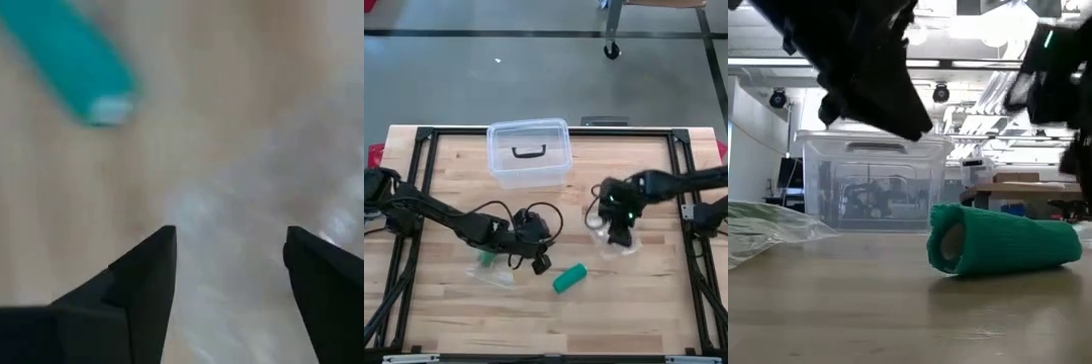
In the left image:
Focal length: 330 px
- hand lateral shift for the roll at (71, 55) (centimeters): 8.5 left
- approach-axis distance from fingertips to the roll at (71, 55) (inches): 4.0
